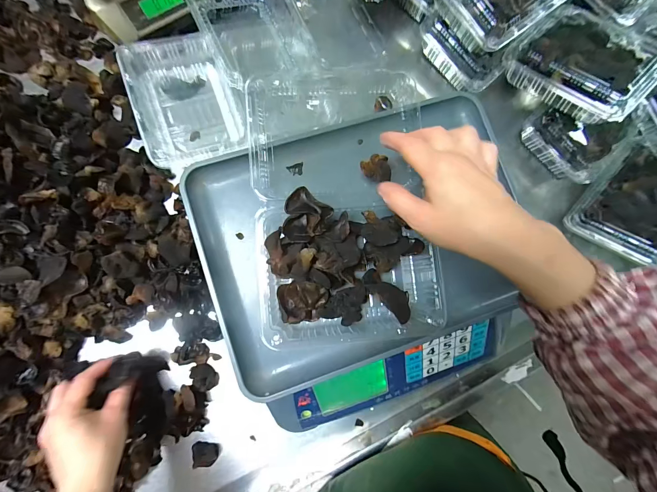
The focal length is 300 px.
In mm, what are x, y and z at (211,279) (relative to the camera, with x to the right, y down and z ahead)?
(-112, 32, 290)

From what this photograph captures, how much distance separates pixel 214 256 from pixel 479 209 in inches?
9.23

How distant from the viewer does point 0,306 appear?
33.9 centimetres

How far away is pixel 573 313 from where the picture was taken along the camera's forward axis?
19.1cm

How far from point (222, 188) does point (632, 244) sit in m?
0.54

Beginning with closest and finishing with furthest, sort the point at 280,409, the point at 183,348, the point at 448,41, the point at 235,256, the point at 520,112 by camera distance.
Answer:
the point at 235,256 < the point at 280,409 < the point at 183,348 < the point at 448,41 < the point at 520,112

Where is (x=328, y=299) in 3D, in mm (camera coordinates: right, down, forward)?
(0, 52, 294)

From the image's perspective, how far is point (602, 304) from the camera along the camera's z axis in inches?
7.28

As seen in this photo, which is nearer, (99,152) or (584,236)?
(99,152)

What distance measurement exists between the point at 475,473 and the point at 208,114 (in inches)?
22.43

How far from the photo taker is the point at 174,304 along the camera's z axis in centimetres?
38.3

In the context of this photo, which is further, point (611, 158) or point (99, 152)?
point (611, 158)

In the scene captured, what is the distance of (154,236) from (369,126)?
316 millimetres

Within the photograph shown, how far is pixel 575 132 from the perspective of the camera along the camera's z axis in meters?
0.47

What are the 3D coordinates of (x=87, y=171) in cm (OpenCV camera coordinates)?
(-30.1, -9.3, 37.8)

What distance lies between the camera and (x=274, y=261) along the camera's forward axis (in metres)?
0.27

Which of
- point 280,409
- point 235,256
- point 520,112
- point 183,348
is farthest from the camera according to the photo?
point 520,112

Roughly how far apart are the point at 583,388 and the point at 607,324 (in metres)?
0.04

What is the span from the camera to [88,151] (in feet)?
1.30

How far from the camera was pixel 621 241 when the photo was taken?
42.3 centimetres

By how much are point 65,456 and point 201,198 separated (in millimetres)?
267

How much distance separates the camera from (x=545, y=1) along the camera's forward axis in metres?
0.41
